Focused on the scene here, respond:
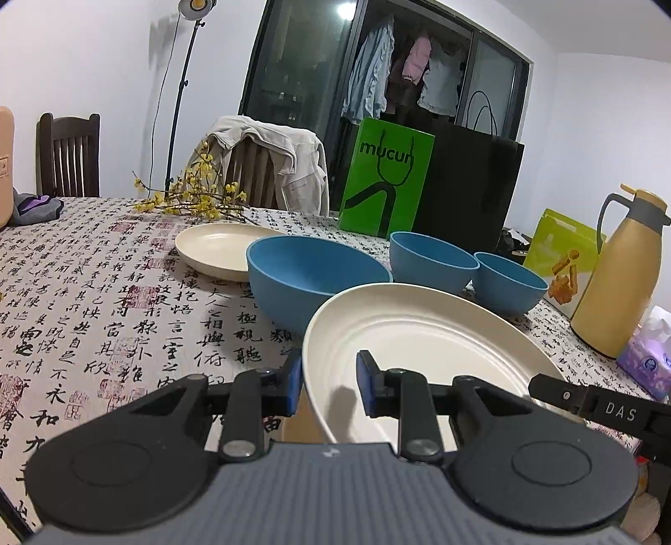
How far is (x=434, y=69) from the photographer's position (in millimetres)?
2638

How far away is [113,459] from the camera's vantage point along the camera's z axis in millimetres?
45

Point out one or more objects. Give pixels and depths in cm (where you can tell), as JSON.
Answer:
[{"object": "blue bowl", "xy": [310, 281]}, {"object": "yellow jug", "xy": [618, 273]}, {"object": "black bag", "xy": [470, 184], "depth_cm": 73.3}, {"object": "yellow flower sprig", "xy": [193, 197], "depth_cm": 60.2}, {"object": "green bag", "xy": [386, 176], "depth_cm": 70.6}, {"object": "cream plate", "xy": [424, 336], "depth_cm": 22.9}]

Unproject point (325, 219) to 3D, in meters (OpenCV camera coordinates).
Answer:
(-0.027, -0.139, 0.817)

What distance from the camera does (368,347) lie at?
204 millimetres

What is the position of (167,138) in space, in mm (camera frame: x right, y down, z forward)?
(-979, -789, 1533)

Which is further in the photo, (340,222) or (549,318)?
(340,222)

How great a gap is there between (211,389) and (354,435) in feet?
0.26

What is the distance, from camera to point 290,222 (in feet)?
2.37

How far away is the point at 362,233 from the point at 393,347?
0.57 m

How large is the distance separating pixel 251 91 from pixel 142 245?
1.82m

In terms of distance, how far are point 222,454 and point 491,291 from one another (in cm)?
49.7

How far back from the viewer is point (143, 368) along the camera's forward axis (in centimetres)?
22.0

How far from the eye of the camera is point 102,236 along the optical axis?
1.411 ft

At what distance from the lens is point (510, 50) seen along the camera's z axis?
2.02m

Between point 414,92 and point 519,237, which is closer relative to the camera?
point 519,237

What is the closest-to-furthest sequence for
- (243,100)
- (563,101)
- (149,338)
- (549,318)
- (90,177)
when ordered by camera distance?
1. (149,338)
2. (549,318)
3. (90,177)
4. (243,100)
5. (563,101)

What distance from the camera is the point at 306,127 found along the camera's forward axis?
6.800 feet
